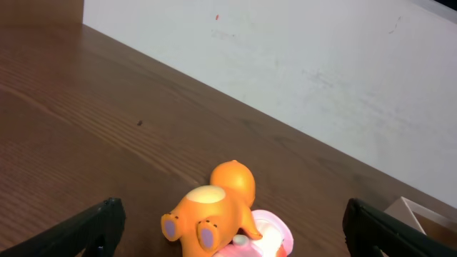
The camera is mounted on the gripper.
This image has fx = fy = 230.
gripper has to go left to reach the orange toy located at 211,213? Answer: yes
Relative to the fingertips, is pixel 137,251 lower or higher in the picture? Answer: lower
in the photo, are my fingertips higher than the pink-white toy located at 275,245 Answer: yes
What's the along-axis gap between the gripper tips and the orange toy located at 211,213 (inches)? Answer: about 3.4 inches
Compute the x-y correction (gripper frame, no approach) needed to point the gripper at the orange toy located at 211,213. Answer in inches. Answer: left 0.7 inches / down 3.6 inches
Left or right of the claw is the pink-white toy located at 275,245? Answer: right
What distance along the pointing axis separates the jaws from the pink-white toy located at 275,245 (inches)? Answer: about 3.5 inches
